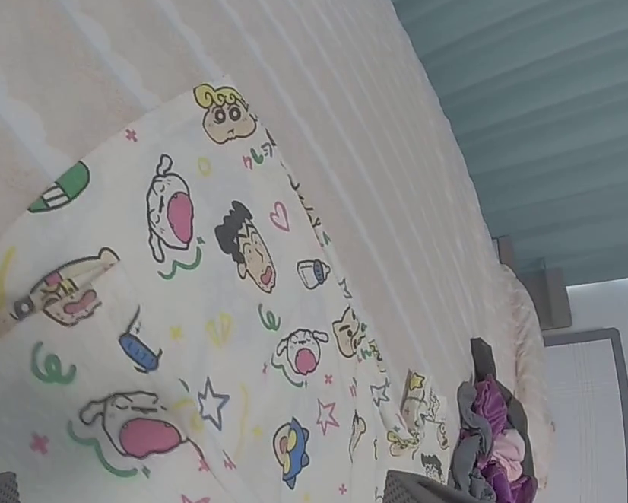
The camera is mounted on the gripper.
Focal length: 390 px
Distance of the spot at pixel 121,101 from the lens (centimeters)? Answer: 18.9 cm or so.
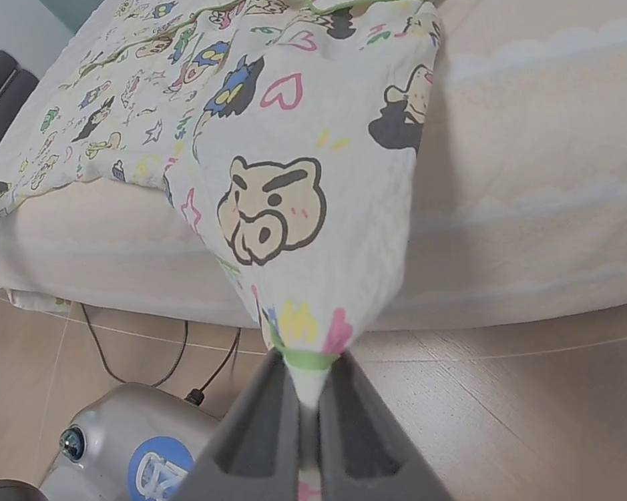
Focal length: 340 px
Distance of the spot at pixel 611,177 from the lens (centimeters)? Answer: 12.6 cm or so.
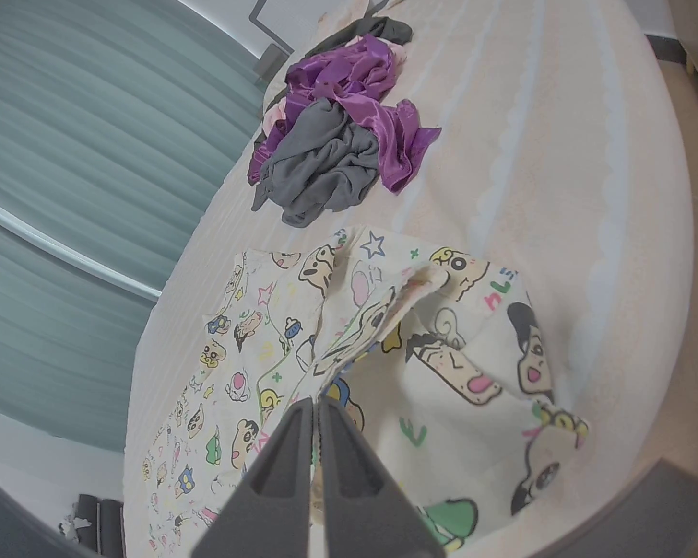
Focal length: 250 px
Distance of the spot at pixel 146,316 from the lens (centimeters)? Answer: 127.9 cm or so.
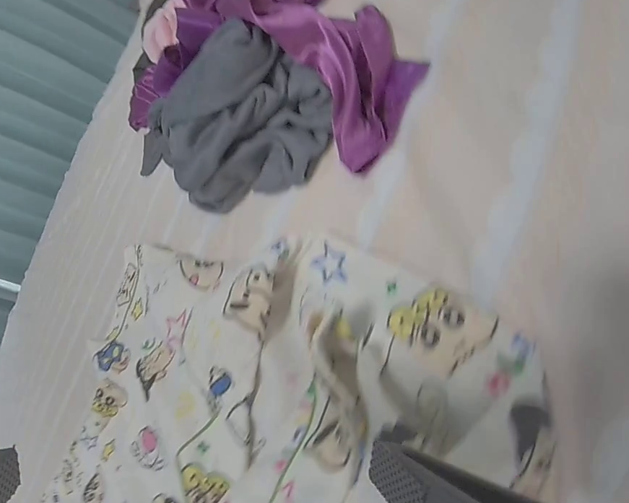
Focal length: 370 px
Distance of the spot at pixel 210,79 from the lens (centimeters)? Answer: 23.0 cm or so.
